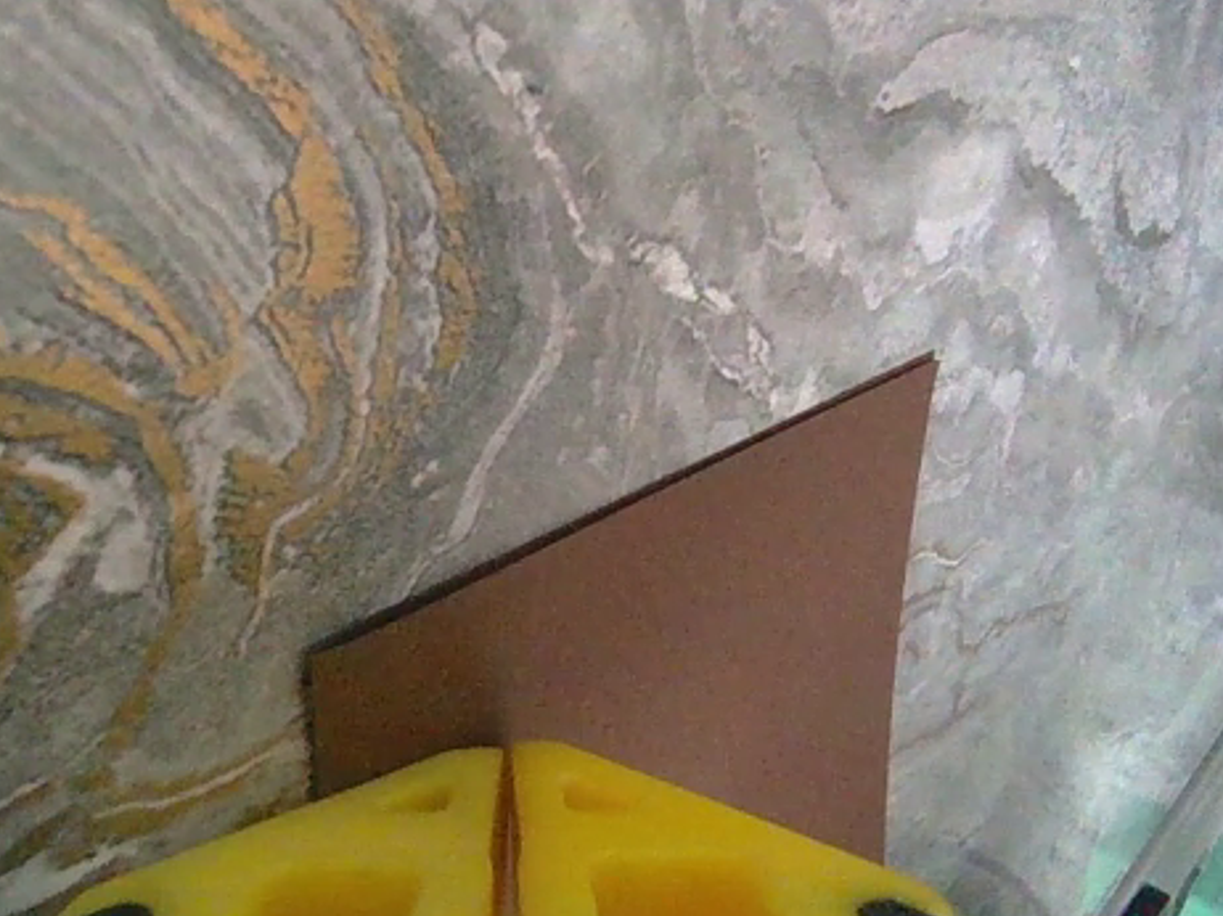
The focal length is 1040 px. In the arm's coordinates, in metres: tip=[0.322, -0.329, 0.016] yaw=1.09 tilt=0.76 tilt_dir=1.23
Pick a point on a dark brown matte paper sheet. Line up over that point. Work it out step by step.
Dark brown matte paper sheet: at (697, 634)
Where the gripper would land: (490, 796)
Error right in the picture ≈ 0.029 m
Error up in the picture ≈ 0.004 m
Picture right, in the arm's axes = (cos(yaw), sin(yaw)) = (cos(1.09), sin(1.09)) = (0.462, 0.887)
Picture up, in the arm's axes = (-sin(yaw), cos(yaw)) = (-0.887, 0.462)
Move = error right · picture right + error up · picture up = 0.029 · (0.462, 0.887) + 0.004 · (-0.887, 0.462) = (0.010, 0.028) m
Target = tip + move = (0.322, -0.329) + (0.010, 0.028) = (0.332, -0.301) m
Distance to move = √(0.010² + 0.028²) = 0.030 m
Already lined up (within 0.02 m)? 0.030 ≥ 0.02, so no
